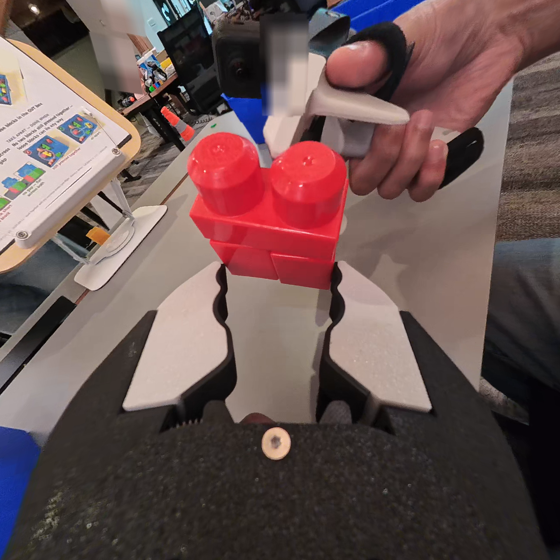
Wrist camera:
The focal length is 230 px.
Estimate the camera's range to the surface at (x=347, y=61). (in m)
It's 0.11 m away.
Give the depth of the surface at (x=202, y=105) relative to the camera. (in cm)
Looks like 247 cm.
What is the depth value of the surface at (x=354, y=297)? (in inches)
Somewhere near 4 in.
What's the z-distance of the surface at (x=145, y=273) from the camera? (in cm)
Roughly 40 cm.
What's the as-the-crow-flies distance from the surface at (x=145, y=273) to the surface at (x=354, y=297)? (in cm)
Estimated: 40 cm.
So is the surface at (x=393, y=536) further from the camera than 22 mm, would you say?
yes
